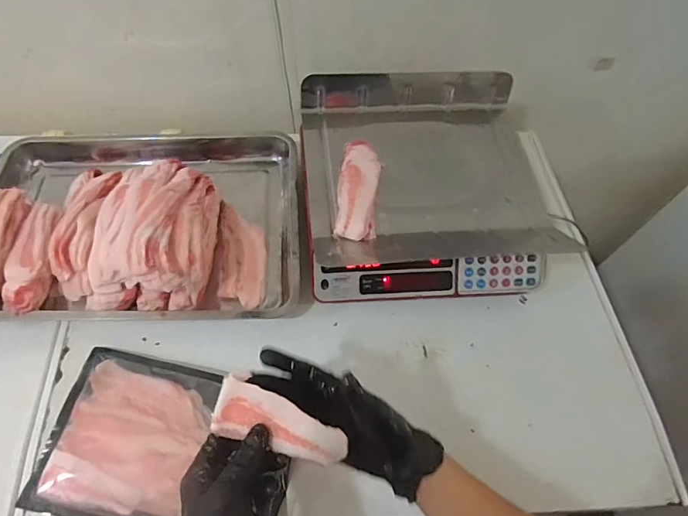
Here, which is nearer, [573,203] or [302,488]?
[302,488]

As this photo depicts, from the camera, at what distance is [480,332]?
26.11 inches

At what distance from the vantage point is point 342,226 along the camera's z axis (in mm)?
590

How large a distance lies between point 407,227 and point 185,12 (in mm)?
501

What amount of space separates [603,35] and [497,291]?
74.0cm

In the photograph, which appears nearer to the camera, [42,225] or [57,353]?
[57,353]

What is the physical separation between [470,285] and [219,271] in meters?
0.38

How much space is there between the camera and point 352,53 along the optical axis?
801mm

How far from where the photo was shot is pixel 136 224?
1.820 feet

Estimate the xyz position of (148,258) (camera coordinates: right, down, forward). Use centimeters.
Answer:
(-24.7, 0.1, 54.0)

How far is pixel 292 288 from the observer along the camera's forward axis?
628 mm

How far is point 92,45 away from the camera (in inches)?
28.48

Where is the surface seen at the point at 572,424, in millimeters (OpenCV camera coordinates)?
(300, 220, 598)

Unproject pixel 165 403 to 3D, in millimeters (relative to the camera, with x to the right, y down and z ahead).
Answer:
(-229, 187, 548)

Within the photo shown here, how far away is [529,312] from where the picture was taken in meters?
0.69

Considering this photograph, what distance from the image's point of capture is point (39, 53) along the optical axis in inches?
28.52

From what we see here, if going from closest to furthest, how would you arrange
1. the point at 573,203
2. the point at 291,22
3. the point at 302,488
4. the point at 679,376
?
the point at 302,488
the point at 291,22
the point at 679,376
the point at 573,203

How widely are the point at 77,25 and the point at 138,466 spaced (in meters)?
0.69

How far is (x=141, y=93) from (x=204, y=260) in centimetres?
39.5

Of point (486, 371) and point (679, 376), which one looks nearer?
point (486, 371)

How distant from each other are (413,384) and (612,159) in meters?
0.89

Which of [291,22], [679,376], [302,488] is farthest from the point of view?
[679,376]

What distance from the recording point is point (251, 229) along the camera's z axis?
2.316 ft
